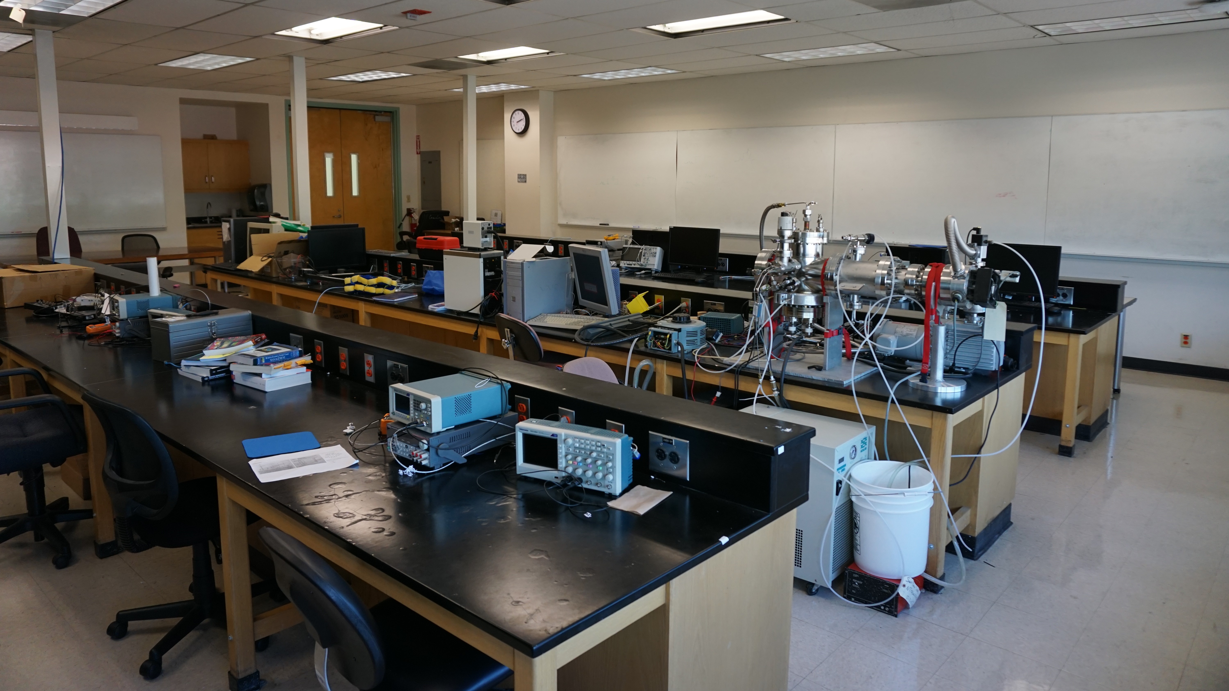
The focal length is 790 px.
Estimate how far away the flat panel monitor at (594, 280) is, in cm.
424.6
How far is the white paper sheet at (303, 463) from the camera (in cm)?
213.3
